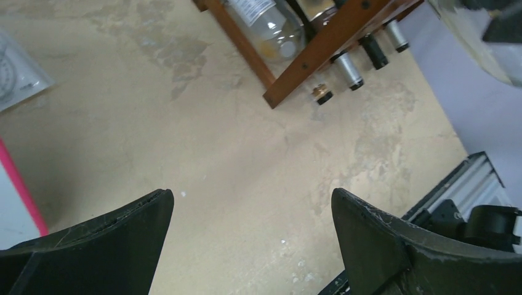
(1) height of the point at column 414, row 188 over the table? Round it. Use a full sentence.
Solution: Relative to the table, the height of the point at column 414, row 188 is 0 in.
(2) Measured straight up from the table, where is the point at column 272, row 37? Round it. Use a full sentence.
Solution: Relative to the table, the height of the point at column 272, row 37 is 2 in.
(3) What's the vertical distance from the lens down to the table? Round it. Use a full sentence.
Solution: The lens's height over the table is 15 in.
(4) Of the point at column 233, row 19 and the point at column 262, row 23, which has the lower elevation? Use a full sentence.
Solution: Of the point at column 233, row 19 and the point at column 262, row 23, the point at column 233, row 19 is lower.
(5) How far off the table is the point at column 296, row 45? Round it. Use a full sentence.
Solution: Measured up from the table, the point at column 296, row 45 is at 2 in.
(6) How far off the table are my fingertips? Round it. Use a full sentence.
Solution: The fingertips are 10 in off the table.
